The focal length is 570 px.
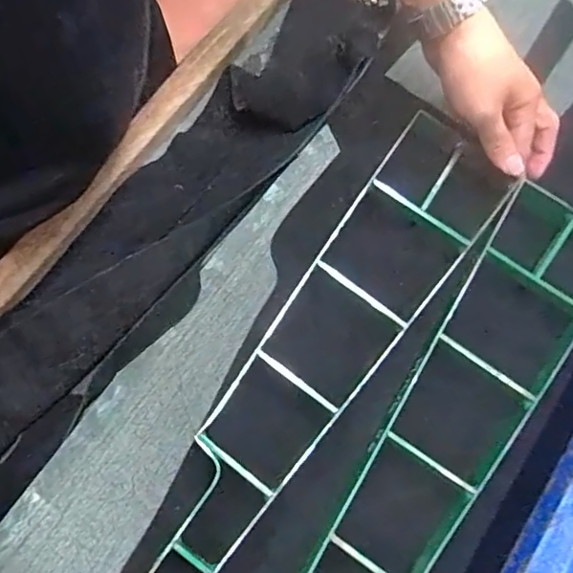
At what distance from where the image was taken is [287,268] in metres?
0.493

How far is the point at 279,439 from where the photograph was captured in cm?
43.5

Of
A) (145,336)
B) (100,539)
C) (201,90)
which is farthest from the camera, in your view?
(201,90)

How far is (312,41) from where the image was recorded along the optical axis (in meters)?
0.577

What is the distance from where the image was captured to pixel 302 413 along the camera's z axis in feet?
1.444

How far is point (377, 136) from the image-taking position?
55.4cm

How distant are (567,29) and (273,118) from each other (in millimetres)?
348

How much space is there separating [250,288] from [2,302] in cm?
20.3

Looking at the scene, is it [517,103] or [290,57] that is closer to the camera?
[517,103]

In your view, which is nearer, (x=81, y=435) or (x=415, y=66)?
(x=81, y=435)

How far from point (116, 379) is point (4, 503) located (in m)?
0.125

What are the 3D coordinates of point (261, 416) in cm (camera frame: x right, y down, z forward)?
(-2.0, 10.3, 44.3)

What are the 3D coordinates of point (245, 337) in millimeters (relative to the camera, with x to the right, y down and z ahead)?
(-35, 43, 473)

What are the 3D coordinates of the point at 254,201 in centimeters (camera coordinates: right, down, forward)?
(-2.9, -7.5, 51.3)

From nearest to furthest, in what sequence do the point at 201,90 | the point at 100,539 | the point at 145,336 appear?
the point at 100,539, the point at 145,336, the point at 201,90

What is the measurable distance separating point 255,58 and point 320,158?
14.5cm

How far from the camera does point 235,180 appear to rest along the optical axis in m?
0.524

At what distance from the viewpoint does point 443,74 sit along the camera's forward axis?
481 millimetres

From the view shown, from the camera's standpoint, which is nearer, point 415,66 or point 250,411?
point 250,411

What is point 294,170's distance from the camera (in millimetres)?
527

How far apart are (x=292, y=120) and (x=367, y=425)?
289 mm

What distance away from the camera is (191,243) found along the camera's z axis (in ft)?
1.617
